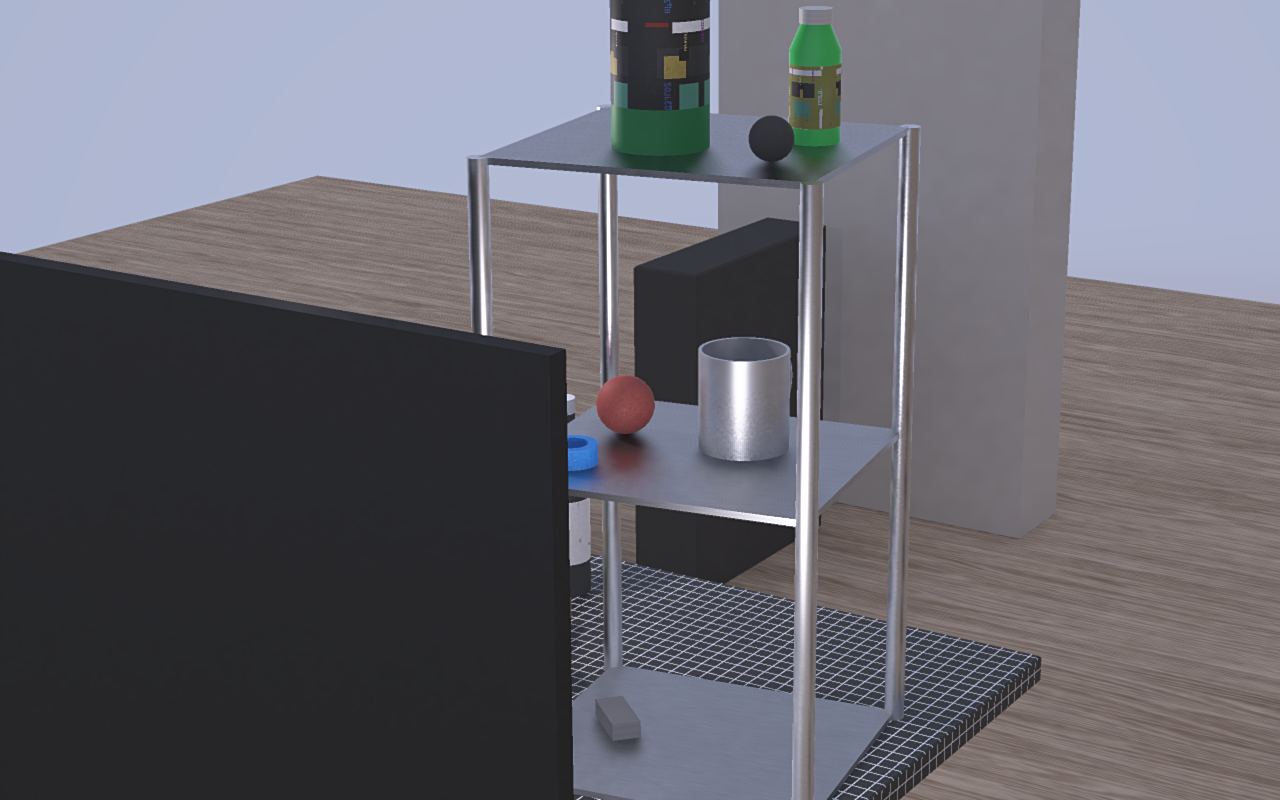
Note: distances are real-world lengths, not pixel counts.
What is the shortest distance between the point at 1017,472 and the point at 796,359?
0.526m

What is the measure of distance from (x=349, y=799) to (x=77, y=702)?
0.296 m

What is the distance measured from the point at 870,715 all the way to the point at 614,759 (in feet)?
0.896

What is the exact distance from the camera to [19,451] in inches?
74.58

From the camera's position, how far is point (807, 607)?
1.997 meters

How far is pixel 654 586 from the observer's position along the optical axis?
8.730 ft

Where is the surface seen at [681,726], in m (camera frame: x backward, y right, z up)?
(-2.283, 0.041, -0.324)

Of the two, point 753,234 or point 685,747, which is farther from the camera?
point 753,234

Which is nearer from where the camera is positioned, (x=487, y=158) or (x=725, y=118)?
(x=487, y=158)

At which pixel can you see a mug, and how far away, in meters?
(744, 398), 2.124 meters

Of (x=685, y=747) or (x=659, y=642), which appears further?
(x=659, y=642)

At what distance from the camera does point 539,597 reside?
162.5 centimetres

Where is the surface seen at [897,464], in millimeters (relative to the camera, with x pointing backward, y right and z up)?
(-2230, 250, -63)

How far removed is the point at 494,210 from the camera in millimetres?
7939

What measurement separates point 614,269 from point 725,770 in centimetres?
50.7

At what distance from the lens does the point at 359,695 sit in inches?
68.82

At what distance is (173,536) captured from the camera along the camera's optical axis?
1.818 m

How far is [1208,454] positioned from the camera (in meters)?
5.337

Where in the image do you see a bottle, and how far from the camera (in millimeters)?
[815,79], 2033 millimeters
